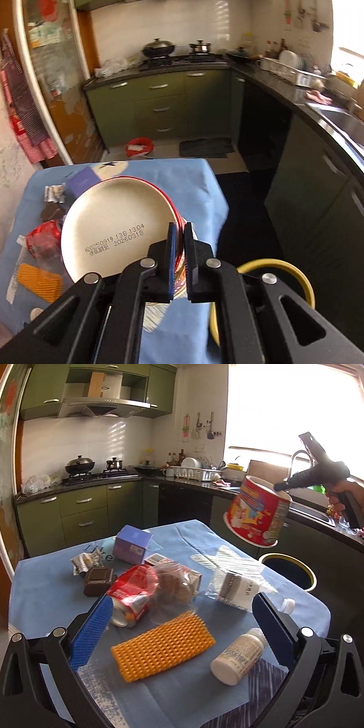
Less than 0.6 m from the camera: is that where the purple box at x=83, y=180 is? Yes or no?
Yes
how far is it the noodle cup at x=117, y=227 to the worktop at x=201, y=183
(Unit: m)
0.314 m
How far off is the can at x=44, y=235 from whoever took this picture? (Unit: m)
0.301 m
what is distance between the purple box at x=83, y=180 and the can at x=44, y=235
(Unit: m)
0.171 m
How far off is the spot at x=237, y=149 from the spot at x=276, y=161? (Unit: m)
0.781 m
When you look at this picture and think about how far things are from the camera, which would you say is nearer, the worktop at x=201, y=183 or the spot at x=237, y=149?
The worktop at x=201, y=183
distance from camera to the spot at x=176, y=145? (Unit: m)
1.793 m
